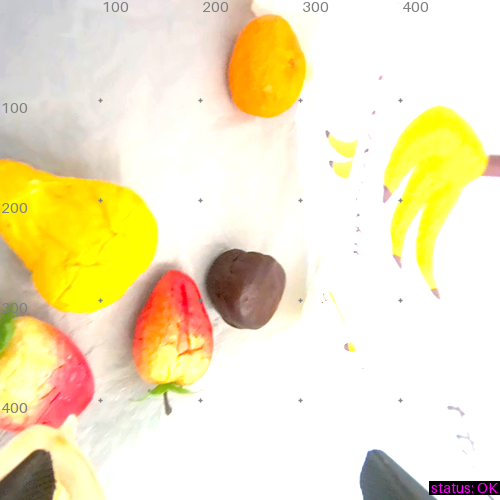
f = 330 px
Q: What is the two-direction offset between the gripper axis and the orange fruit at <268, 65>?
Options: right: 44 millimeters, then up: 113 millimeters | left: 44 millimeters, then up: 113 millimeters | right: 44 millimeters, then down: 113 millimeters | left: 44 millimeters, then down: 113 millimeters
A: right: 44 millimeters, then up: 113 millimeters
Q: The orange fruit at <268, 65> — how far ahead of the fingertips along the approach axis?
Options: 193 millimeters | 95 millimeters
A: 193 millimeters
